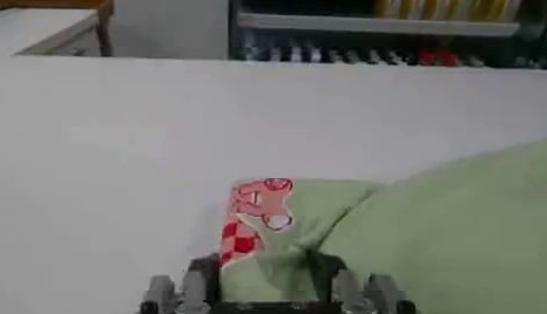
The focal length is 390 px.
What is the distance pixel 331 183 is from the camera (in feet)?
0.864

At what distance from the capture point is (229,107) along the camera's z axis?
370 millimetres

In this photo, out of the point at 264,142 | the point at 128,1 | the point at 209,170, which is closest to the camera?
the point at 209,170

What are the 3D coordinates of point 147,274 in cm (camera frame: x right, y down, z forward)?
(-6.7, 6.3, 19.9)

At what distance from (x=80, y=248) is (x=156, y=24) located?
178.3 cm

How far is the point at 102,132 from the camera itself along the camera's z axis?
1.048ft

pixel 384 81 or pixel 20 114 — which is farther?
pixel 384 81

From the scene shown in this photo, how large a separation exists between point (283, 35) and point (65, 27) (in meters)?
0.772

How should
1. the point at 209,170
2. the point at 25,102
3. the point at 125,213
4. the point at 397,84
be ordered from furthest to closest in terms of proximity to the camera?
the point at 397,84
the point at 25,102
the point at 209,170
the point at 125,213

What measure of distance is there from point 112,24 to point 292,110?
1.723 m

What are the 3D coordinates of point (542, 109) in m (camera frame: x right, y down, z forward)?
(0.258, -0.045, 0.395)

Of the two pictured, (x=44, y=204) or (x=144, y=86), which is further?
(x=144, y=86)

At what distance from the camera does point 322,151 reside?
310mm

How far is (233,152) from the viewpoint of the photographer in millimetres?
302

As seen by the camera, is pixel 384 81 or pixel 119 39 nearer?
pixel 384 81

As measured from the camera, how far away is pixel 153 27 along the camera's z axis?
5.941 feet

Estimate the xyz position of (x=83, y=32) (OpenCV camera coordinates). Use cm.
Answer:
(-40.7, -26.8, 80.8)

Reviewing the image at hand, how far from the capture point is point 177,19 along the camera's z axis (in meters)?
1.795

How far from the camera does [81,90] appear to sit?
387 mm

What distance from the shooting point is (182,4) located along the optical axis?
1755 mm

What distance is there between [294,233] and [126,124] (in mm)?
194

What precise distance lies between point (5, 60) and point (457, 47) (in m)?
1.337

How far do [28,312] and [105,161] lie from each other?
0.434ft
